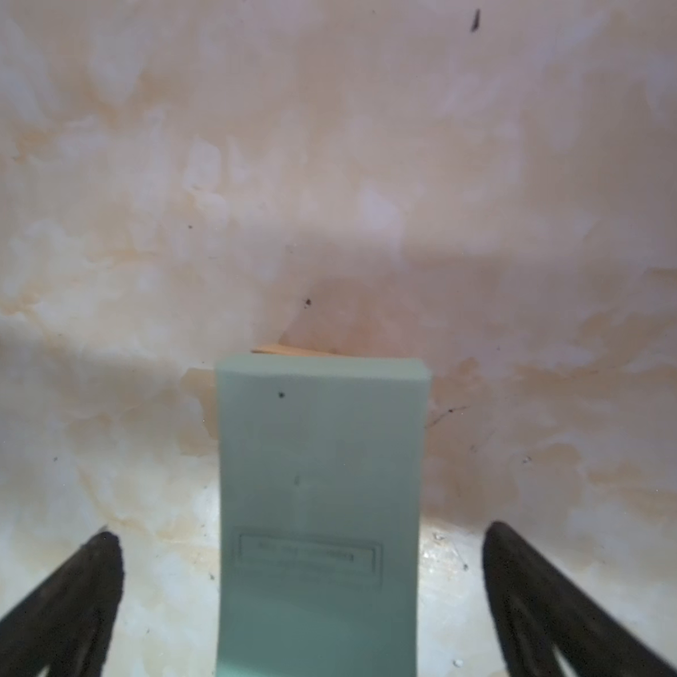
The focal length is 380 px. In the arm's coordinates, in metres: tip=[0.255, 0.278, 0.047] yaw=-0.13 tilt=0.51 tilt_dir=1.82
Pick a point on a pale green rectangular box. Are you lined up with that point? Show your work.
Pale green rectangular box: at (321, 464)
Going straight down, the gripper lands at: (305, 549)
Error right in the image ≈ 0.004 m
Error up in the image ≈ 0.021 m
Image right, in the arm's axes = (cos(yaw), sin(yaw)) = (cos(-0.13), sin(-0.13)) = (0.992, -0.130)
Image up, in the arm's axes = (-sin(yaw), cos(yaw)) = (0.130, 0.992)
Move = error right × image right + error up × image up = 0.004 × (0.992, -0.130) + 0.021 × (0.130, 0.992) = (0.007, 0.020) m
Target = tip + move = (0.255, 0.278) + (0.007, 0.020) = (0.262, 0.298) m
Distance to move = √(0.007² + 0.020²) = 0.021 m
Lined up (within 0.02 m)? 0.021 ≥ 0.02, so no
